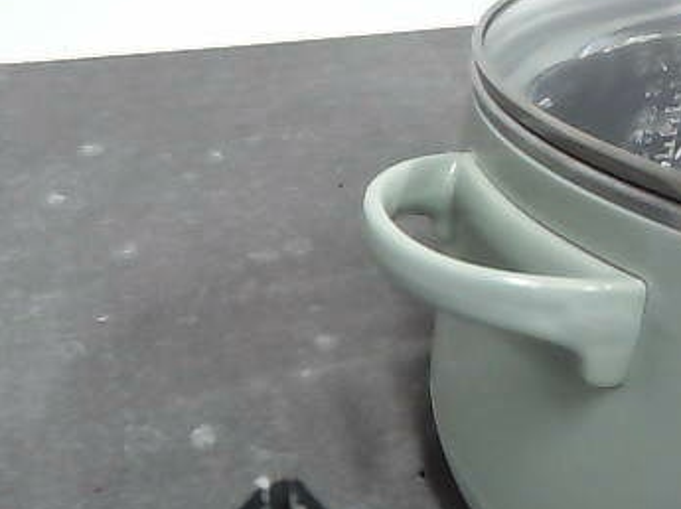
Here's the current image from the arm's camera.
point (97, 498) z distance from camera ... 294 millimeters
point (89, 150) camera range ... 562 millimeters
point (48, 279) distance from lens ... 422 millimeters
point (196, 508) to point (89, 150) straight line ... 329 millimeters
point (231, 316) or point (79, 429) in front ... point (79, 429)
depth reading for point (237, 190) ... 508 millimeters
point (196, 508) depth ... 290 millimeters
